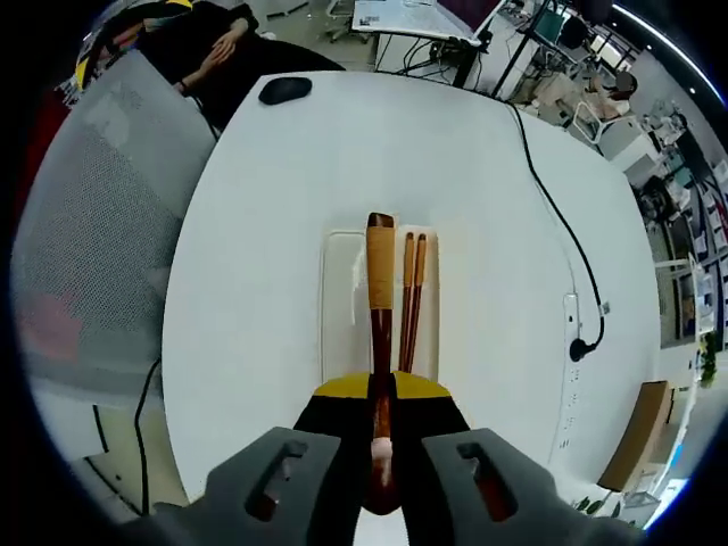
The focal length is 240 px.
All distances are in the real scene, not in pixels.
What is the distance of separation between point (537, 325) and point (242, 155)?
1.626ft

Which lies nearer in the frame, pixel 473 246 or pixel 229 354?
pixel 229 354

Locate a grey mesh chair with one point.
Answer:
[97, 228]

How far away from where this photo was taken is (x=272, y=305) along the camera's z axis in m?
0.245

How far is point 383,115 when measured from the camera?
346 mm

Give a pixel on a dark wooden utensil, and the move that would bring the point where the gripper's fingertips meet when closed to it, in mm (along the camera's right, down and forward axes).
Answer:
(380, 278), offset (-9, -48, 4)

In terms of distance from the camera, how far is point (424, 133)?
0.342m

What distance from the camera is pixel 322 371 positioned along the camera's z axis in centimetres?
23.1

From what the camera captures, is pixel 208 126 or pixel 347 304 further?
pixel 208 126

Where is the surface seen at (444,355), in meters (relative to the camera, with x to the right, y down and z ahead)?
(0.077, 0.102, 0.250)

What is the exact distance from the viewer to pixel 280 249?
0.264 meters

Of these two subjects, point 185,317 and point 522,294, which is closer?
point 185,317

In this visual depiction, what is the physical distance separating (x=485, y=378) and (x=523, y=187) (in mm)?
308

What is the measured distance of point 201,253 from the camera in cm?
25.1

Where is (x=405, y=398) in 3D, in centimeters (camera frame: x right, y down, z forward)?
(1.1, 5.0, 8.0)

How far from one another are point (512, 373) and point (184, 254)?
1.500 ft

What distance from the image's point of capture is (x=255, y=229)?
26.8 cm

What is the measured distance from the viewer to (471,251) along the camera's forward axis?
0.949 ft

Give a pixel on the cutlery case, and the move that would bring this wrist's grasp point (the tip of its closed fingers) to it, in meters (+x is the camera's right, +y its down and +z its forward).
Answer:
[342, 302], offset (-0.047, -0.016, 0.127)

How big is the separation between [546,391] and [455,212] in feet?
0.965

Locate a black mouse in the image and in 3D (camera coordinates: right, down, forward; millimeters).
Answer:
(284, 88), at (-163, -316, 321)
